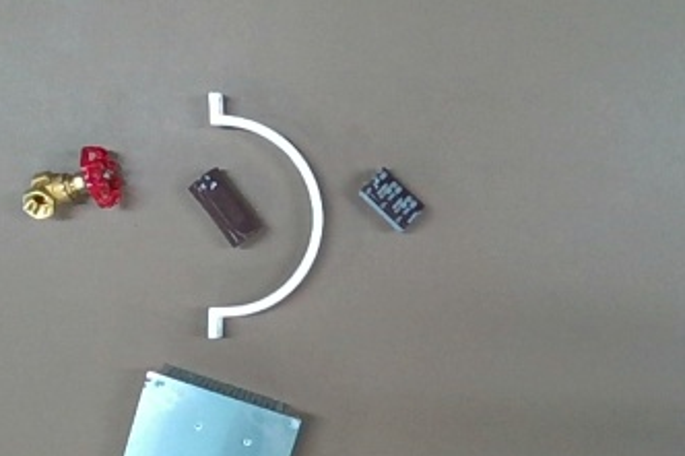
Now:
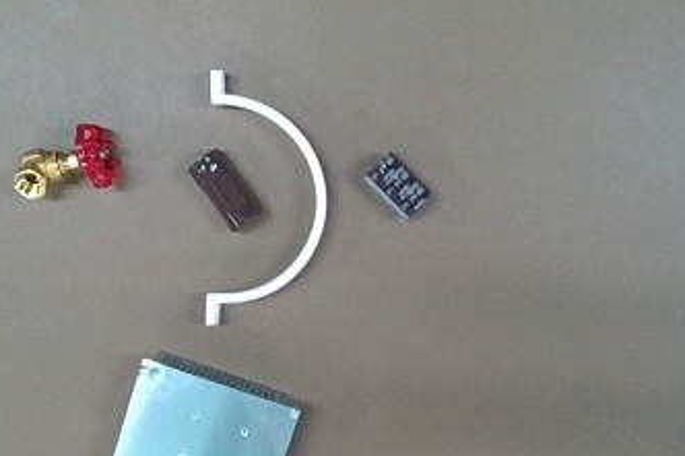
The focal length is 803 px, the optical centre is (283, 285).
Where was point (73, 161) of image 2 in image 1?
[79, 183]
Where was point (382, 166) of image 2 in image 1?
[376, 181]
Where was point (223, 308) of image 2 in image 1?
[225, 321]
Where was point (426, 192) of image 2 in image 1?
[419, 206]
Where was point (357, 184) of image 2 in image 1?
[353, 199]
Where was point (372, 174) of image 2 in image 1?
[366, 189]
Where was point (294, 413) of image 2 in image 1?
[295, 423]
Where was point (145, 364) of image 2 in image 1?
[150, 376]
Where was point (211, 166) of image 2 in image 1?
[211, 184]
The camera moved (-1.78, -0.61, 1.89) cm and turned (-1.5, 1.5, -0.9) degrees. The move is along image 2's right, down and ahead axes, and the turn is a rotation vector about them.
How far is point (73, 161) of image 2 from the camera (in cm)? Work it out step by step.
In image 1: (79, 183)
Lens distortion: small
With the camera's turn undone = (79, 183) rotated by (1.5, -1.5, 0.9) degrees = (57, 157)
Shift in x = 57 − 73 = -16 px
Pixels from centre = 57 − 283 = -226 px
Depth = (focal length × move right − pixels from centre × move ahead) / shift = (803 × (-1.78) − (-226) × 1.89) / (-16) = (-1429.34 − (-427.14)) / (-16) = -1002.2 / (-16) = 62.6 cm
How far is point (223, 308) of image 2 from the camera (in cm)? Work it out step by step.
In image 1: (225, 321)
Lens distortion: small
With the camera's turn undone = (225, 321) rotated by (1.5, -1.5, 0.9) degrees = (203, 299)
Shift in x = 203 − 223 = -20 px
Pixels from centre = 203 − 283 = -80 px
Depth = (focal length × move right − pixels from centre × move ahead) / shift = (803 × (-1.78) − (-80) × 1.89) / (-20) = (-1429.34 − (-151.2)) / (-20) = -1278.14 / (-20) = 63.9 cm
